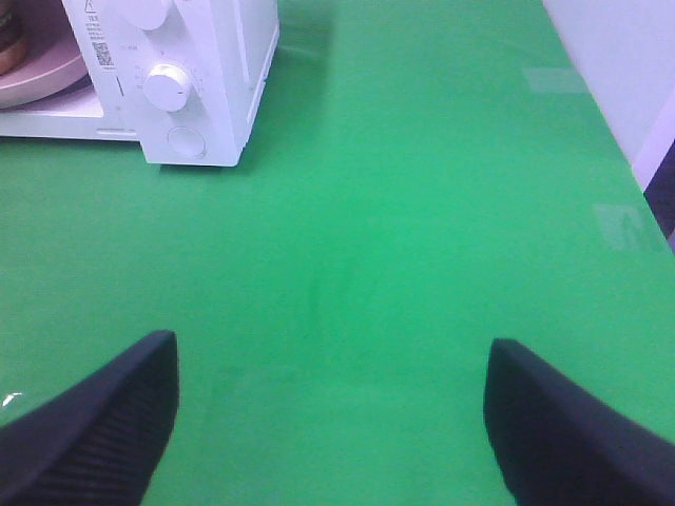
- Suppose the image is mirrored so that its left and right trade places. Is the round button near [186, 141] then on the left or right side?
- Right.
- If the round button near [186, 141] were pushed directly toward the centre of the photo, which way would it move in the image, left or right?
- Right.
